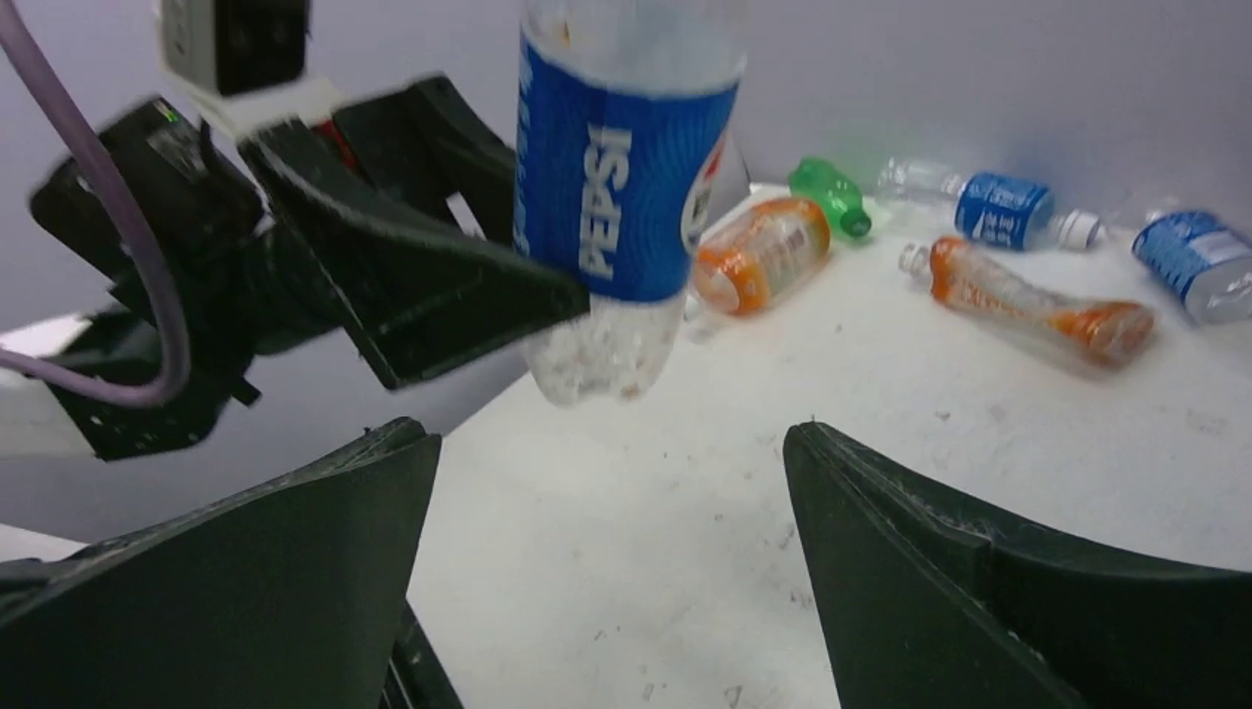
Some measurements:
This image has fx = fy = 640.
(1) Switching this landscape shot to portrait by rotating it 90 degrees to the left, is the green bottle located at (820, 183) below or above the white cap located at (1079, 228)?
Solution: below
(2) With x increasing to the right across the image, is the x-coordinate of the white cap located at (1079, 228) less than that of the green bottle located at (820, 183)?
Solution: no
